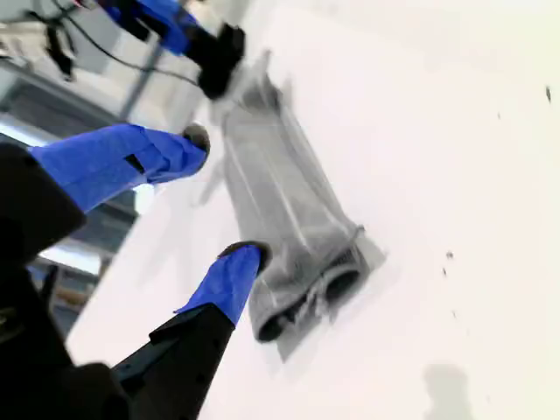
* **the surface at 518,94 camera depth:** 0.20 metres
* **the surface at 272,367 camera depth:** 0.27 metres
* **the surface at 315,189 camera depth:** 0.30 metres
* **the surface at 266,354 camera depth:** 0.28 metres
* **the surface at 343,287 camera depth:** 0.25 metres
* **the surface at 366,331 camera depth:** 0.22 metres
